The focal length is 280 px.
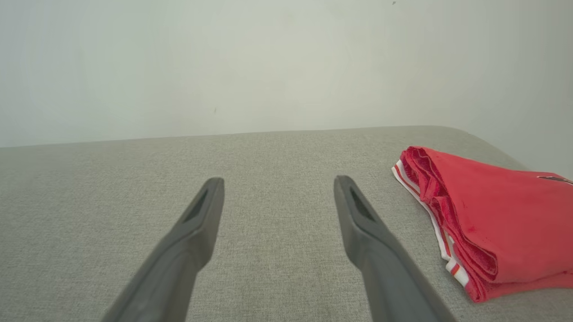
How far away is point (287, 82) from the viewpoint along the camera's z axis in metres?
0.613

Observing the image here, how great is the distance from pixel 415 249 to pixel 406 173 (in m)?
0.105

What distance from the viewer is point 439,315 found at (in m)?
0.056

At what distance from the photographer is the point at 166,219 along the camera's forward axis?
0.270 meters

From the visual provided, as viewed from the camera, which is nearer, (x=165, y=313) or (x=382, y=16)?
(x=165, y=313)

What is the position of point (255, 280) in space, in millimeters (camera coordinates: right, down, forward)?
(-24, 93, 210)

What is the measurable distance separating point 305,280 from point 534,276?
163 millimetres

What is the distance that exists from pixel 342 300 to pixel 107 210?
0.251 m

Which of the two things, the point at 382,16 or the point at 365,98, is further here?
the point at 365,98

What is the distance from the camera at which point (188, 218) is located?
3.49 inches

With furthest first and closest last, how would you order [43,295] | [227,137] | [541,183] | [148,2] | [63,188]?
[148,2] > [227,137] > [63,188] > [541,183] > [43,295]

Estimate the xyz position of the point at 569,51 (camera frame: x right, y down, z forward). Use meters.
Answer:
(0.621, -0.241, 0.585)

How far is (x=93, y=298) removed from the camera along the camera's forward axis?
200 mm

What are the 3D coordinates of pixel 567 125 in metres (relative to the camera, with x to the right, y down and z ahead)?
(0.697, -0.091, 0.658)

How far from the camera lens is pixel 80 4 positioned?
1.782 ft

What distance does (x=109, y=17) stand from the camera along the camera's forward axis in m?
0.554

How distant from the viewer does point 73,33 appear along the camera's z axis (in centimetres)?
56.5

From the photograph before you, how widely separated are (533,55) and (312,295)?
731 mm

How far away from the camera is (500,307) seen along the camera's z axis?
0.186 m

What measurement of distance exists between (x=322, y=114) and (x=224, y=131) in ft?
0.770

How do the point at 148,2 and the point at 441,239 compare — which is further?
the point at 148,2

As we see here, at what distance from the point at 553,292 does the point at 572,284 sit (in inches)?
0.74

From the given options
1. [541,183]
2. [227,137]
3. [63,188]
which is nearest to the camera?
[541,183]
